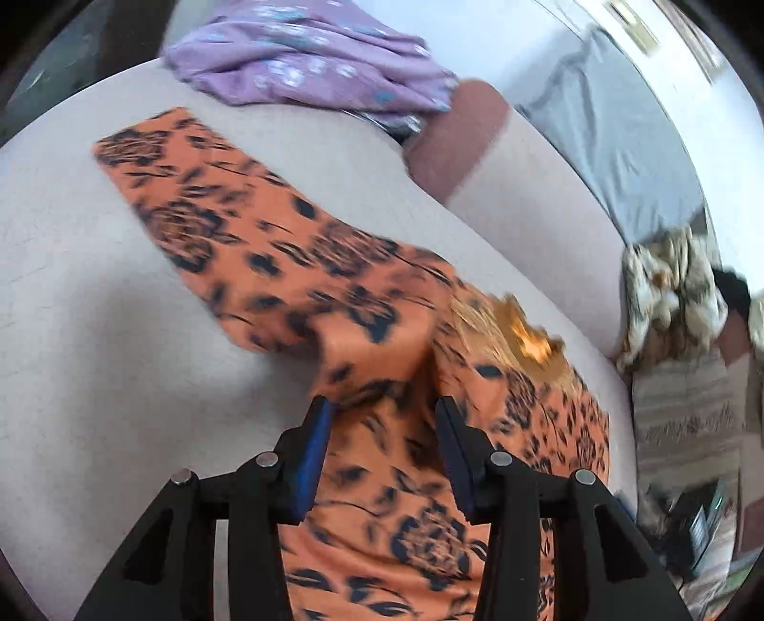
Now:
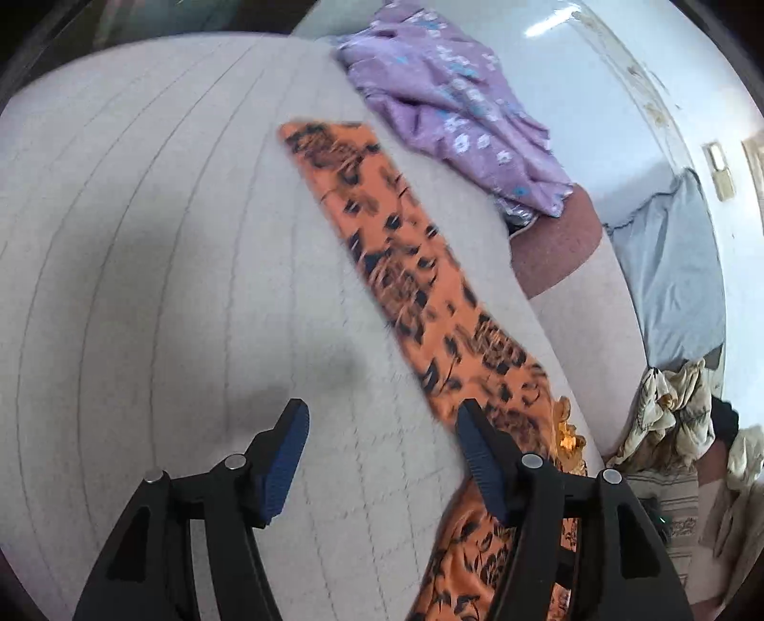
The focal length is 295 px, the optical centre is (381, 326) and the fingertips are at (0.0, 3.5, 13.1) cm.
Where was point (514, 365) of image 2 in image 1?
[378, 261]
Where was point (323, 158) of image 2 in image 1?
[126, 152]
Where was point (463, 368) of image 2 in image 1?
[283, 281]
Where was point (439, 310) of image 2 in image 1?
[246, 233]
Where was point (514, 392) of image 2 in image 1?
[375, 289]
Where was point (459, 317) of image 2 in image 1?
[282, 234]
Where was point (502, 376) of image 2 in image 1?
[355, 278]
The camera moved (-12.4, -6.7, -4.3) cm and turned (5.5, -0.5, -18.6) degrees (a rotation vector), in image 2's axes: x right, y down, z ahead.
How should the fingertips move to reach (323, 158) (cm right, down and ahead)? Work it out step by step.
Match in image 1: (126, 152)
Lens distortion: too large to triangulate
Depth by eye ~ 21.8 cm
Right of the camera ~ -5.0 cm
Down from the camera ~ -14.3 cm
From the fingertips = (right, down, depth) - fingertips = (-5.0, -14.3, 21.8) - (0.0, 3.5, 13.1) = (-5.0, -17.8, 8.7) cm
If I closed now, would that point be between the fingertips? no
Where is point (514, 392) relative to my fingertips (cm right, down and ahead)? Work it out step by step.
Match in image 1: (375, 289)
Lens distortion: too large to triangulate
Depth by eye ~ 24.7 cm
Right of the camera ~ 12.2 cm
Down from the camera ~ 6.1 cm
From the fingertips = (right, down, depth) - fingertips = (12.2, 6.1, 24.7) - (0.0, 3.5, 13.1) = (12.2, 2.6, 11.6) cm
If I closed now, would that point be between the fingertips? no
